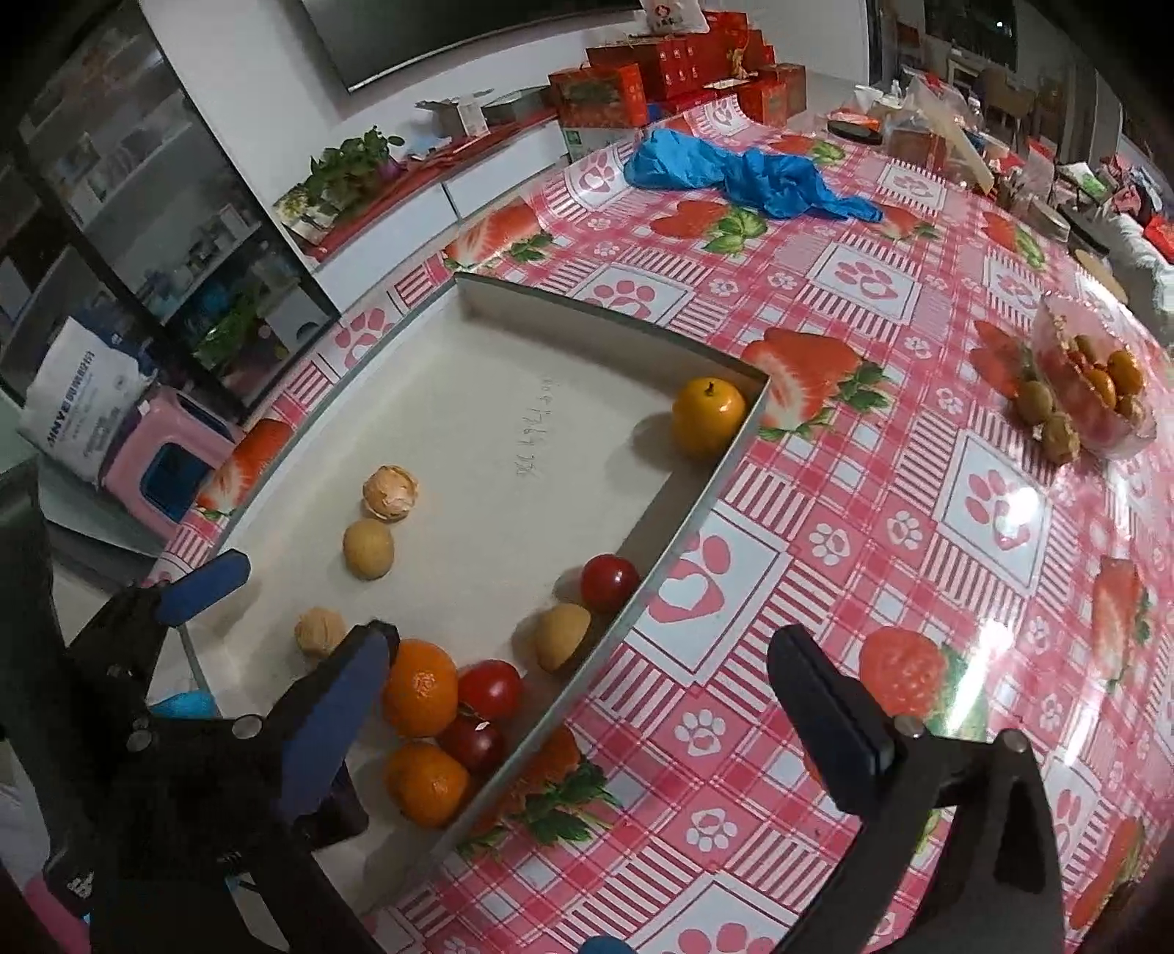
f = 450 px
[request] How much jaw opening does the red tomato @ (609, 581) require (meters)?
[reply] 0.02 m.
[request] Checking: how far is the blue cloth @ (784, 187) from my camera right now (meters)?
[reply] 0.28 m.
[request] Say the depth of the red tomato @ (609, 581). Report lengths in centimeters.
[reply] 16 cm.
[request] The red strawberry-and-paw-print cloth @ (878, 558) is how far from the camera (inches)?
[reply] 6 in.
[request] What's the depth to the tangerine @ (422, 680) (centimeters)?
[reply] 15 cm.
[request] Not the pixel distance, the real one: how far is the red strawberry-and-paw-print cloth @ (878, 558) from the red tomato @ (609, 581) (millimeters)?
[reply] 118 mm.
